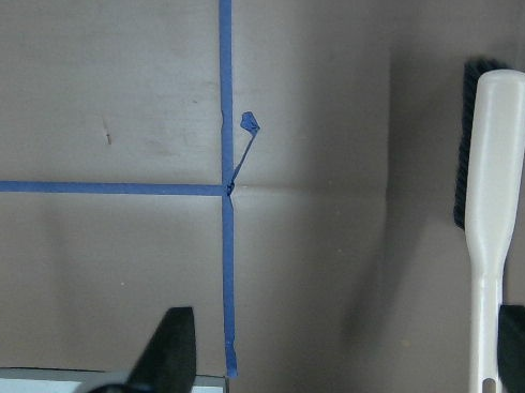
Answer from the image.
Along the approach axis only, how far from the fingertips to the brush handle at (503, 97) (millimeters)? 205 millimeters.
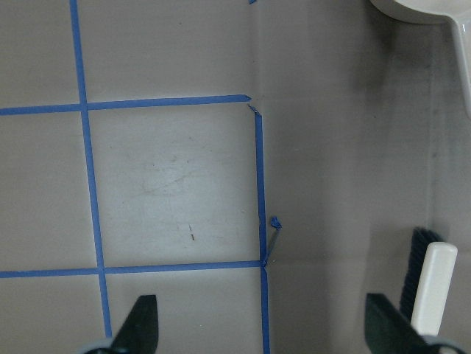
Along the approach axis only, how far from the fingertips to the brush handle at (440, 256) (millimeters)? 277 millimeters.
